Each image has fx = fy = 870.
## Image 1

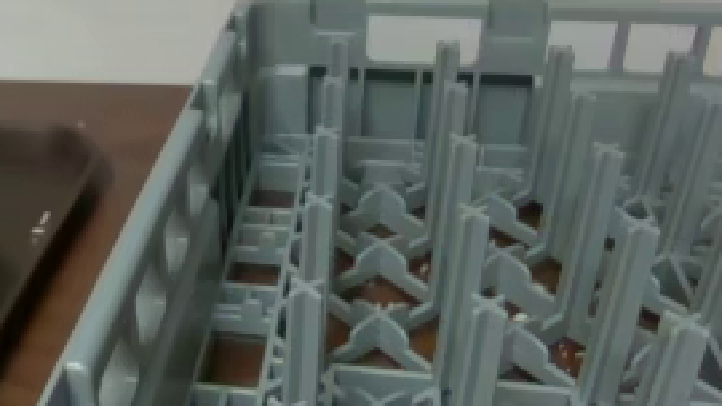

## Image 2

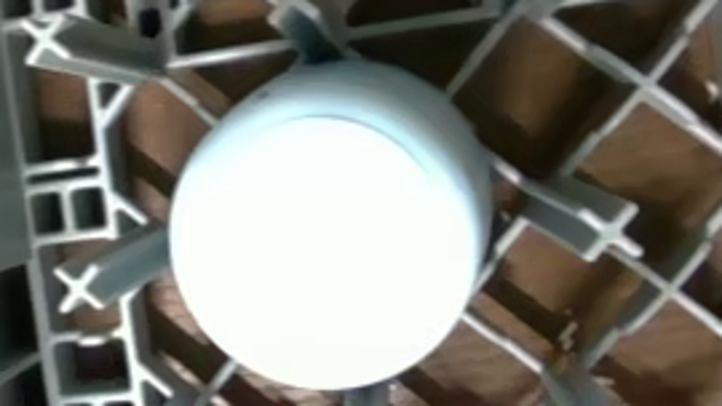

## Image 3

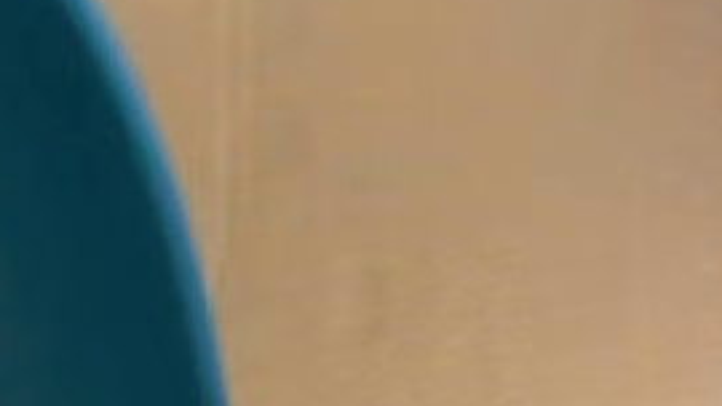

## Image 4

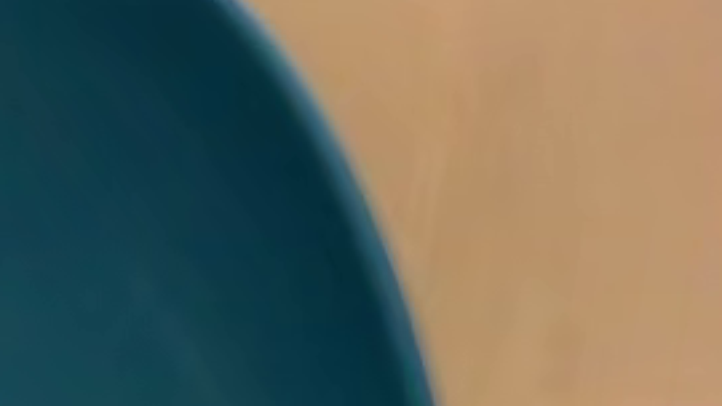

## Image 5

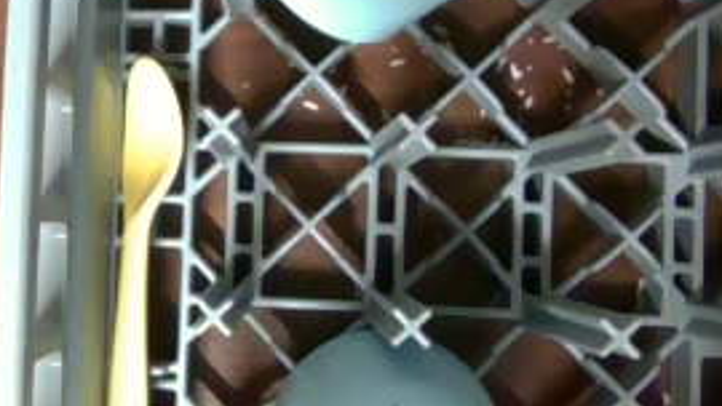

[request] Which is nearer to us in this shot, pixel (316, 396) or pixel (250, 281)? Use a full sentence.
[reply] Of pixel (316, 396) and pixel (250, 281), nearest the camera position is pixel (316, 396).
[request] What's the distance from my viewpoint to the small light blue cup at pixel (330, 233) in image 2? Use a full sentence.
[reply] The small light blue cup at pixel (330, 233) in image 2 lies at roughly 15.9 cm from the camera.
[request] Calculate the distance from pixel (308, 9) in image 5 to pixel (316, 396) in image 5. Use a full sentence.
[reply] The actual distance between pixel (308, 9) in image 5 and pixel (316, 396) in image 5 is close to 11.1 cm.
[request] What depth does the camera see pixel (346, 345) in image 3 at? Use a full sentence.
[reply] The range from the camera to pixel (346, 345) in image 3 is 38.6 cm.
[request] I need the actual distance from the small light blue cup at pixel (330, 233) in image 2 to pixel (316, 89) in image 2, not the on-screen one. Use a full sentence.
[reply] The straight-line distance between the small light blue cup at pixel (330, 233) in image 2 and pixel (316, 89) in image 2 is 2.7 cm.
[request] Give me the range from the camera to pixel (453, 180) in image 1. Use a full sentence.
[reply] The camera sees pixel (453, 180) in image 1 at a depth of 35.8 cm.
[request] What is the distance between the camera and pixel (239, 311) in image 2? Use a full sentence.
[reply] The range from the camera to pixel (239, 311) in image 2 is 16.1 cm.
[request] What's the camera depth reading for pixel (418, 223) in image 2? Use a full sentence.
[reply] The z-distance from the camera to pixel (418, 223) in image 2 is 15.8 cm.
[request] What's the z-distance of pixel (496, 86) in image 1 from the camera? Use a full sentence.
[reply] Pixel (496, 86) in image 1 lies at roughly 51.2 cm from the camera.
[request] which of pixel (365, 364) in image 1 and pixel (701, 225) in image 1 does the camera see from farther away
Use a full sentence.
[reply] Ranking pixel (365, 364) in image 1 and pixel (701, 225) in image 1 by depth, the farther comes out as pixel (701, 225) in image 1.
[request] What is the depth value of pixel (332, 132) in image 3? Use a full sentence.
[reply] Pixel (332, 132) in image 3 lies at roughly 39.8 cm from the camera.
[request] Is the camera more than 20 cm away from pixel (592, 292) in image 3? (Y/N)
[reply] Y.
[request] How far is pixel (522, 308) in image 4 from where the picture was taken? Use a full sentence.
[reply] Seen from the camera, pixel (522, 308) in image 4 lies at a depth of 42.0 cm.
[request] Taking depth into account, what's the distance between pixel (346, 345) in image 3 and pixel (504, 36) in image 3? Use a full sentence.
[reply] The straight-line distance between pixel (346, 345) in image 3 and pixel (504, 36) in image 3 is 15.0 cm.
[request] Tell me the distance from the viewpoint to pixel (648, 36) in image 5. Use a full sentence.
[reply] The estimated depth of pixel (648, 36) in image 5 from the camera is 33.2 cm.
